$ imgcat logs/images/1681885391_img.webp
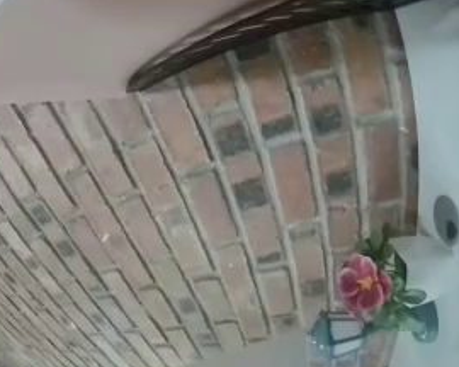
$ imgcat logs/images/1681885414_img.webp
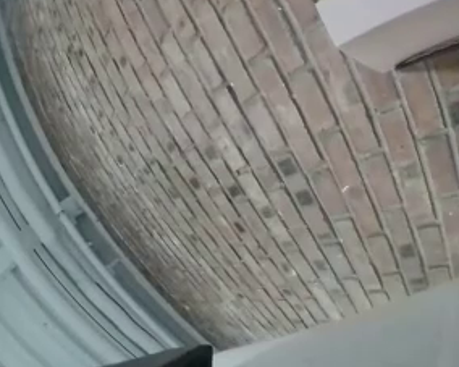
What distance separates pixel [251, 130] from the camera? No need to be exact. 53 centimetres
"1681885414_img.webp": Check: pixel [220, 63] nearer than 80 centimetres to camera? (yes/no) Yes
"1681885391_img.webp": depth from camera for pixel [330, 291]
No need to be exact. 41 centimetres
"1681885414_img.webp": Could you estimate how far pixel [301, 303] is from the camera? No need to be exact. 71 centimetres
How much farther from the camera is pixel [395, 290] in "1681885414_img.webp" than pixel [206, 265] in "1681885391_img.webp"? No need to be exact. 6 centimetres
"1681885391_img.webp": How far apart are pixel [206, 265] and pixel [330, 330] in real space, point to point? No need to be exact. 21 centimetres
